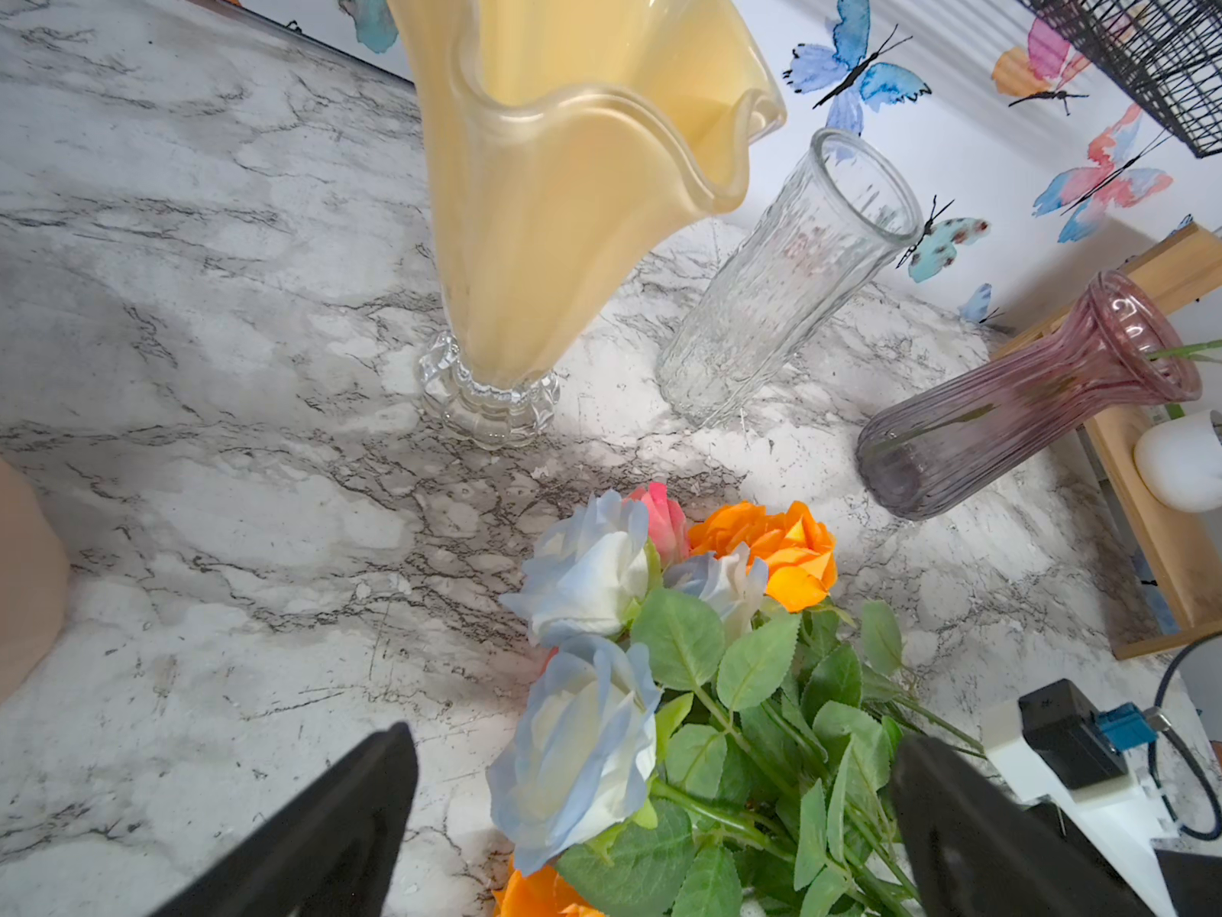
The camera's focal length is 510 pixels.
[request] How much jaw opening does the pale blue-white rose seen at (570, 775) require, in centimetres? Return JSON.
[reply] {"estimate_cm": 5.0}
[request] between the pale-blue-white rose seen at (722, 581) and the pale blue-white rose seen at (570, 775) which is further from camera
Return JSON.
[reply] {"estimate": "pale-blue-white rose"}
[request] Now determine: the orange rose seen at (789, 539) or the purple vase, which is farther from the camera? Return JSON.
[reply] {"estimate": "purple vase"}
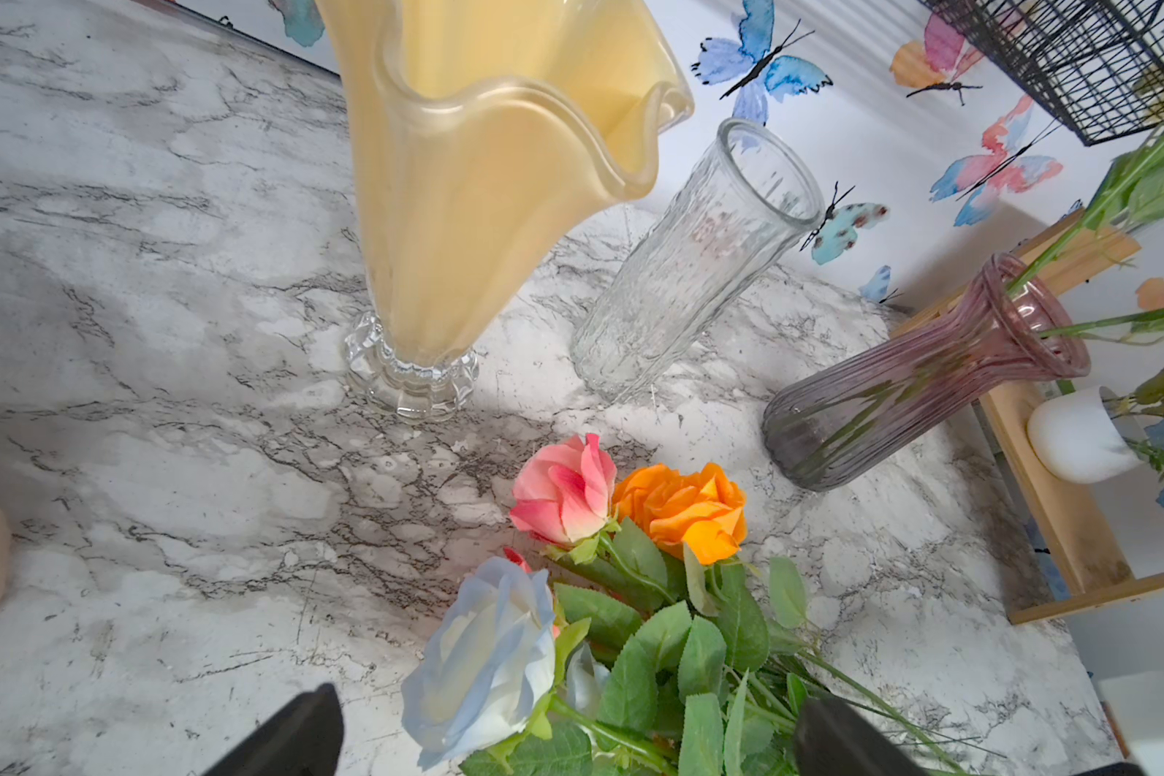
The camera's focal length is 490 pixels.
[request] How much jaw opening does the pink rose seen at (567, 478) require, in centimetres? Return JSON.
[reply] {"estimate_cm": 5.2}
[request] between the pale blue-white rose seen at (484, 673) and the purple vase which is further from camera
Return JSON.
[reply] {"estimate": "purple vase"}
